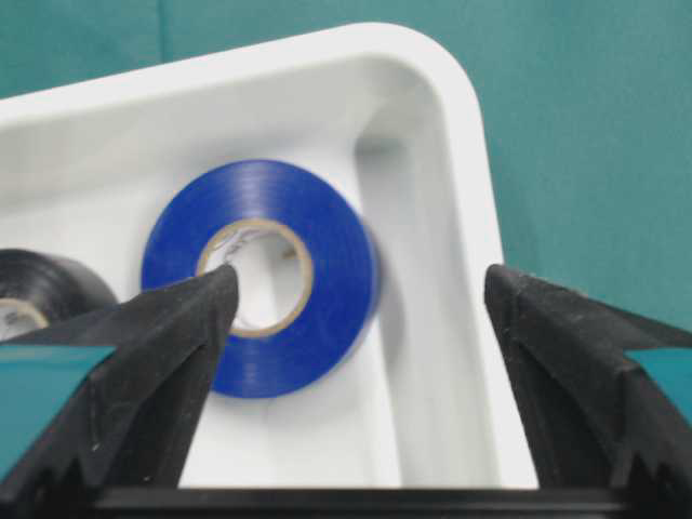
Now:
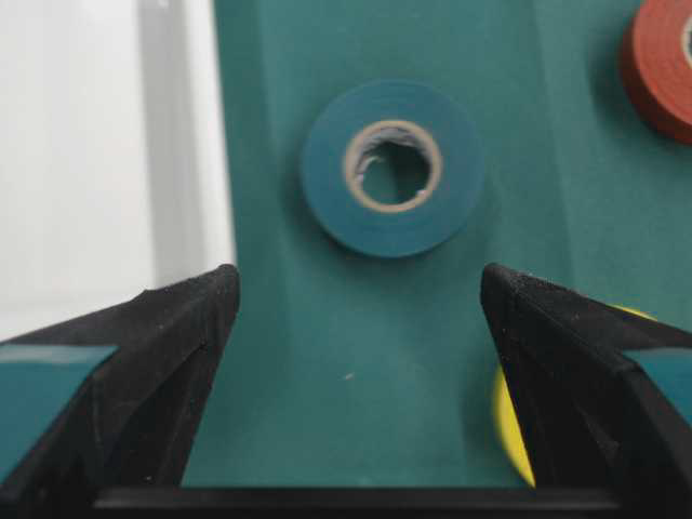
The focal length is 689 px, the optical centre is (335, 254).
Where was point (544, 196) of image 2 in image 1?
out of view
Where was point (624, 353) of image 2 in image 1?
on the gripper
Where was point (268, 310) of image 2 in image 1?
out of view
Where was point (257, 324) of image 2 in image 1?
out of view
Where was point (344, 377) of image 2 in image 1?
out of view
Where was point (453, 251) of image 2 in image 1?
out of view
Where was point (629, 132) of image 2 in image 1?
out of view
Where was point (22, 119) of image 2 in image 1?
out of view
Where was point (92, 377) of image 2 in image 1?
on the gripper
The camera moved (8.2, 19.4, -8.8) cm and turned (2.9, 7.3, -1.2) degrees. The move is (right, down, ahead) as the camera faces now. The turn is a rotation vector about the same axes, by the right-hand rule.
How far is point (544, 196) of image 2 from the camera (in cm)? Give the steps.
Match in image 1: out of view, so can't triangulate
Estimated depth ~ 27.8 cm
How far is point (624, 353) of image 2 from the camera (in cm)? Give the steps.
Match in image 1: it moves with the camera, so can't triangulate
Estimated depth ~ 10.3 cm
